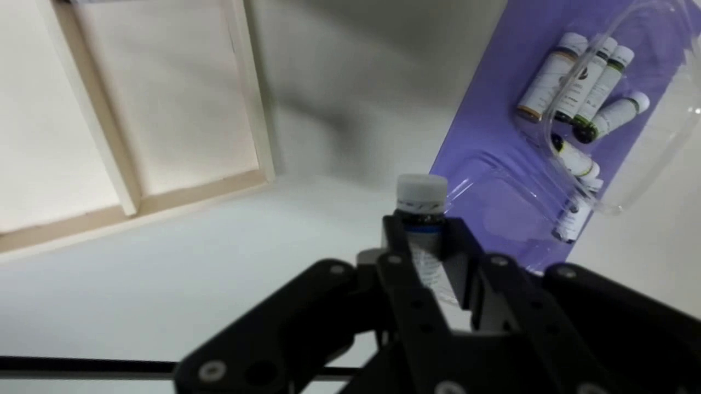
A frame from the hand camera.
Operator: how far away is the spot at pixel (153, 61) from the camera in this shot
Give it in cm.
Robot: The z-distance from the camera to the spot at pixel (153, 61) is 24.1 centimetres.
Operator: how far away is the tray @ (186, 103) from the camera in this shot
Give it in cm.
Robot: The z-distance from the camera to the tray @ (186, 103) is 25.8 centimetres.
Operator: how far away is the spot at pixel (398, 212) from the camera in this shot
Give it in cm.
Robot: The z-distance from the camera to the spot at pixel (398, 212) is 17.1 centimetres.
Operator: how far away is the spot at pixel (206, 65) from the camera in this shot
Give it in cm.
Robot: The z-distance from the camera to the spot at pixel (206, 65) is 25.4 centimetres.
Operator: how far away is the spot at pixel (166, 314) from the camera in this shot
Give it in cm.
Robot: The z-distance from the camera to the spot at pixel (166, 314) is 31.5 centimetres.
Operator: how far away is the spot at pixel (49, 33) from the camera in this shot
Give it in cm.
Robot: The z-distance from the camera to the spot at pixel (49, 33) is 20.7 centimetres.
